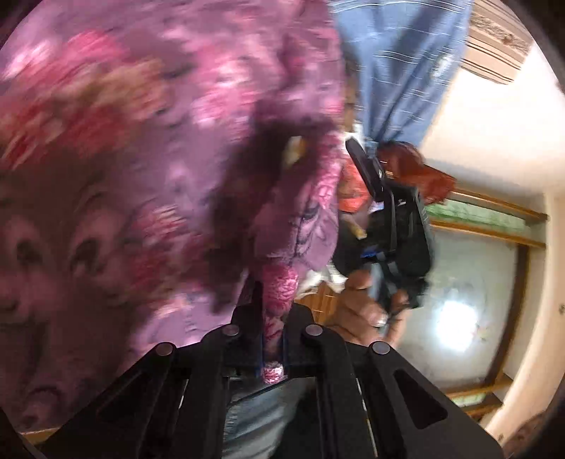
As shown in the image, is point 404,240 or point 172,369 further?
point 404,240

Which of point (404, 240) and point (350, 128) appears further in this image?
point (350, 128)

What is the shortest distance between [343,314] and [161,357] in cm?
20.9

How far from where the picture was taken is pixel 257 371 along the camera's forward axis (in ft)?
0.220

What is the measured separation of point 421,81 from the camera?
0.345 metres

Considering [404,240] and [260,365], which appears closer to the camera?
[260,365]

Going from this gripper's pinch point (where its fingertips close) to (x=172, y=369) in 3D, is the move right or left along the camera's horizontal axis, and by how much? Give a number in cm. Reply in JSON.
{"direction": "left", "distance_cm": 3.6}

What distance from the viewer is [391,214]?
0.228m

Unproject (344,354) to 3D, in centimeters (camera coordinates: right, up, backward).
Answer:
(2.5, -4.4, -6.6)

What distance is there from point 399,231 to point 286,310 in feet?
0.644

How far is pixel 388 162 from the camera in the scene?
24.67 inches

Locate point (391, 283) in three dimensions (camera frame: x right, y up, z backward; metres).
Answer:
(0.149, -0.066, -0.241)

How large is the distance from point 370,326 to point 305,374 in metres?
0.173

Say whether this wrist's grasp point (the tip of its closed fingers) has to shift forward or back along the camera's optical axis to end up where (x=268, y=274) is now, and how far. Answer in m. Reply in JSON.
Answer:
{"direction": "back", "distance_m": 0.034}

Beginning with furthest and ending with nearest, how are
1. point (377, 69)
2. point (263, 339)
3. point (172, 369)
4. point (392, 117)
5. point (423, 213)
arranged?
point (392, 117) > point (377, 69) > point (423, 213) > point (263, 339) > point (172, 369)

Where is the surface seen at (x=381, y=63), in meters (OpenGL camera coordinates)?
(0.245, 0.382, -0.336)

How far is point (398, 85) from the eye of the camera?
38.1cm

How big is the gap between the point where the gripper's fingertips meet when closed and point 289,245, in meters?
0.045

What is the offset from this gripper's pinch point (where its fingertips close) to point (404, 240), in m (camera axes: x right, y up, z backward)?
(0.153, 0.024, -0.090)

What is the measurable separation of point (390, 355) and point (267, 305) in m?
0.057

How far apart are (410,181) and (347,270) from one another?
1.806 ft

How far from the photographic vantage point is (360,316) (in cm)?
21.4

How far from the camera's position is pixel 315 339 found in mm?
75

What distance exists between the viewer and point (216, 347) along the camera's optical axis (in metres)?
0.070

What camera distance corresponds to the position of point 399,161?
2.012 feet

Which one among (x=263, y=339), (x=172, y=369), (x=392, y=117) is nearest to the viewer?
(x=172, y=369)

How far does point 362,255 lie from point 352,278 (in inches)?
1.18
